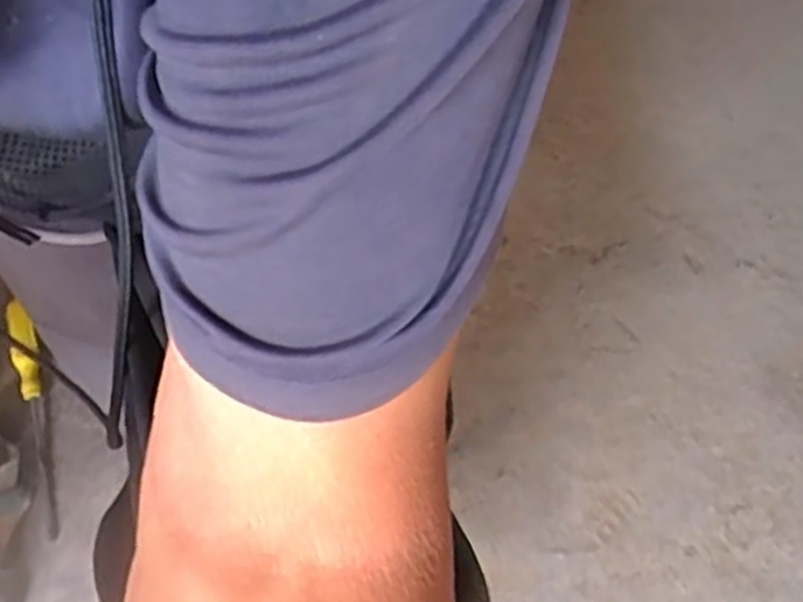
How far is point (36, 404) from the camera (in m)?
0.766
